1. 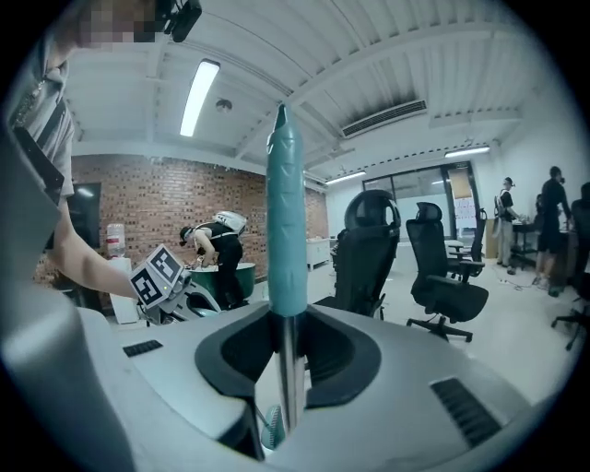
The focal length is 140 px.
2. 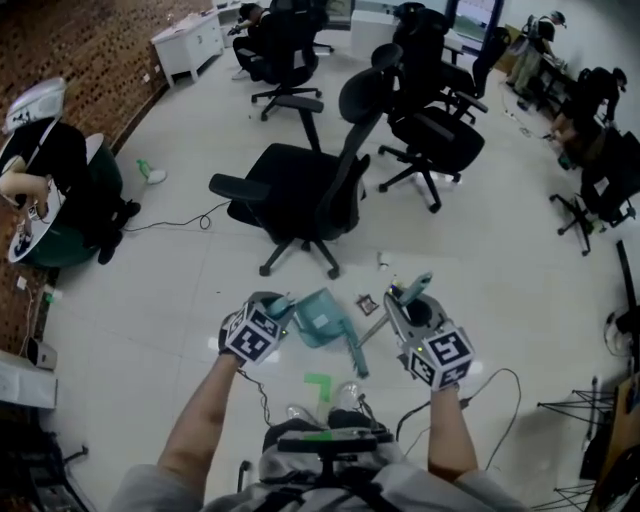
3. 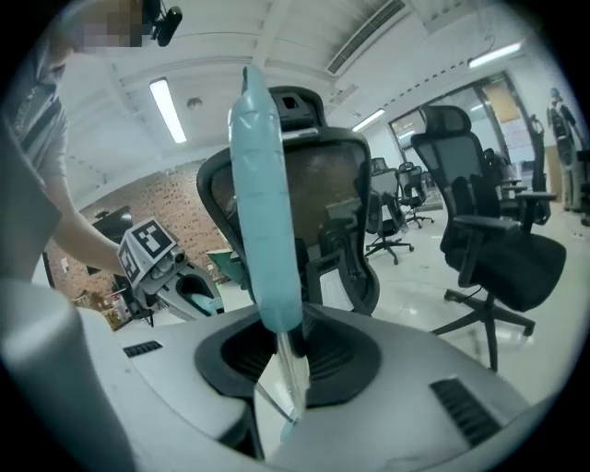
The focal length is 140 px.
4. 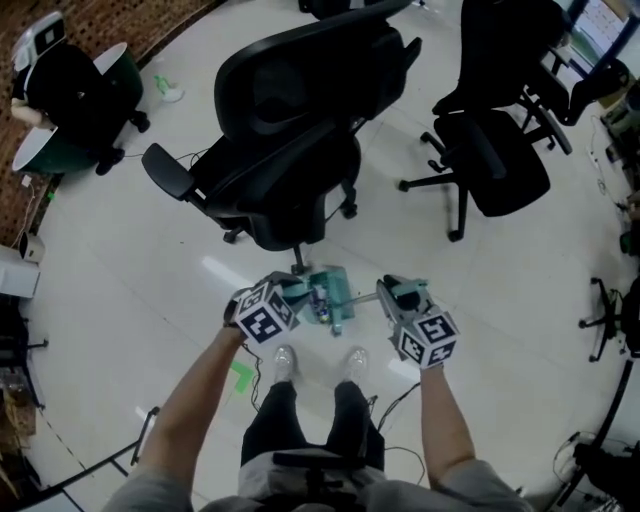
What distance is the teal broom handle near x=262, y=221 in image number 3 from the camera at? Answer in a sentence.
The distance between the lens and the teal broom handle near x=262, y=221 in image number 3 is 0.06 m.
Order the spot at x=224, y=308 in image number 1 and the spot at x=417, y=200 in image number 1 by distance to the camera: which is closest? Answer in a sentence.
Out of the spot at x=224, y=308 in image number 1 and the spot at x=417, y=200 in image number 1, closest to the camera is the spot at x=224, y=308 in image number 1.
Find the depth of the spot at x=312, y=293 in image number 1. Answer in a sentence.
The camera is separated from the spot at x=312, y=293 in image number 1 by 2.14 m.
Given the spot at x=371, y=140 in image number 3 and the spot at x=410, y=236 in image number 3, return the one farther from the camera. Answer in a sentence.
Comparing the spot at x=410, y=236 in image number 3 and the spot at x=371, y=140 in image number 3, the more distant object is the spot at x=371, y=140 in image number 3.
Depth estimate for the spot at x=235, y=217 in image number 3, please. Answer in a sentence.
The spot at x=235, y=217 in image number 3 lies at roughly 0.33 m from the camera.
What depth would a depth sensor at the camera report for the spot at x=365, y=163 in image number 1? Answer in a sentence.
The image puts the spot at x=365, y=163 in image number 1 at a depth of 3.58 m.
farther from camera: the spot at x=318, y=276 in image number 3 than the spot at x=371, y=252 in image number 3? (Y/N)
N
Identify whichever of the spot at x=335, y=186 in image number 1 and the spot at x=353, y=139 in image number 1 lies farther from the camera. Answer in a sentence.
Seen from the camera, of the spot at x=335, y=186 in image number 1 and the spot at x=353, y=139 in image number 1 the further one is the spot at x=335, y=186 in image number 1.
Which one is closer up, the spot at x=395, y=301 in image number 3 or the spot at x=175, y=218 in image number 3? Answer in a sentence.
Weighing the spot at x=395, y=301 in image number 3 against the spot at x=175, y=218 in image number 3 for camera distance, the nearer is the spot at x=395, y=301 in image number 3.
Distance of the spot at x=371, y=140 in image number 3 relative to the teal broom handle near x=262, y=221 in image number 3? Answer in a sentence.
The spot at x=371, y=140 in image number 3 lies at a distance from the teal broom handle near x=262, y=221 in image number 3 of about 4.77 m.
